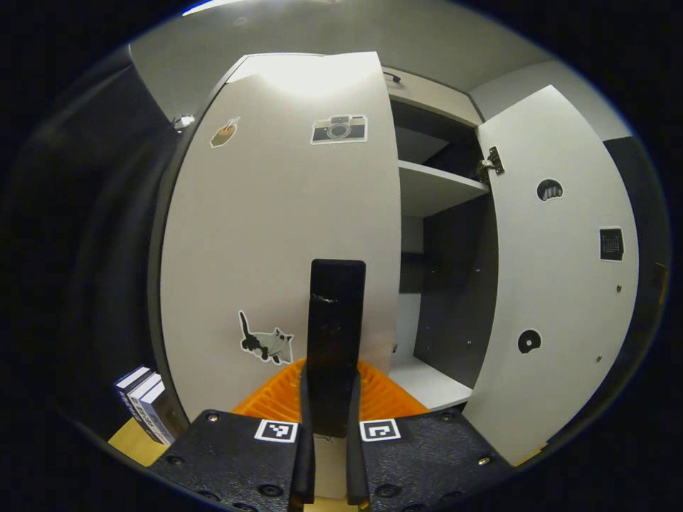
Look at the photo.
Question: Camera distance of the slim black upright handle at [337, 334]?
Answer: about 12 cm

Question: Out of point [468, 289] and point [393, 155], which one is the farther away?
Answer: point [468, 289]

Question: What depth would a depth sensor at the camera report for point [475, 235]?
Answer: about 39 cm

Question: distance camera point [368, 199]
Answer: about 18 cm

